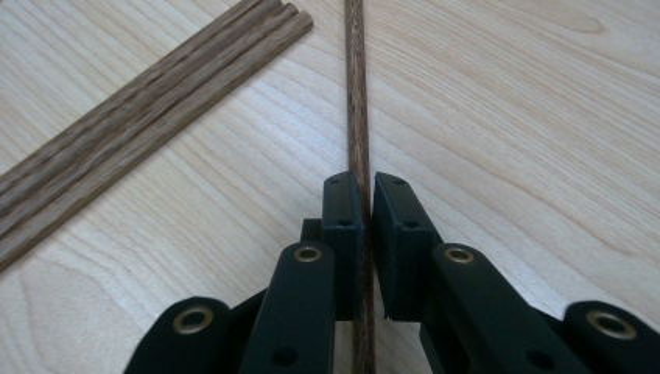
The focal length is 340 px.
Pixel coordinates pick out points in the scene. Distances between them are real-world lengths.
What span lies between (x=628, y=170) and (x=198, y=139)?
15.9 centimetres

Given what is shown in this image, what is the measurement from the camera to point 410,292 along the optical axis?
0.254 ft

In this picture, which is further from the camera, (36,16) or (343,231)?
(36,16)

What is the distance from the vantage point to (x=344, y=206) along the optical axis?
83mm

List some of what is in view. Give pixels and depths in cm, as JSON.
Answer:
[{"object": "dark wooden chopstick", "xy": [357, 94], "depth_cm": 13.2}]

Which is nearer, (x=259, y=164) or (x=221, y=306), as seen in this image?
(x=221, y=306)

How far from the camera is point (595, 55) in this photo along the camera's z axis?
147 millimetres

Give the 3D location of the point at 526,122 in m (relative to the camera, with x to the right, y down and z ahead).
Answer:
(0.077, -0.025, 0.132)

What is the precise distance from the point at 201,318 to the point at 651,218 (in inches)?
5.84

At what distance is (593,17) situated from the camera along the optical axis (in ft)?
0.512

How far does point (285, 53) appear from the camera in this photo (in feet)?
0.459

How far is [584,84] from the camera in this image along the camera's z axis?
140mm

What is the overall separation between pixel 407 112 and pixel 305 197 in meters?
0.052

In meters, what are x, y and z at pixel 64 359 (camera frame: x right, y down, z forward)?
(-0.074, 0.049, 0.094)

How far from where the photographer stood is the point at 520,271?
0.358 ft

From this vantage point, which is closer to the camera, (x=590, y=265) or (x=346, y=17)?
(x=590, y=265)

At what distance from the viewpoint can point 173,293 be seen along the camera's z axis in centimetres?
10.2
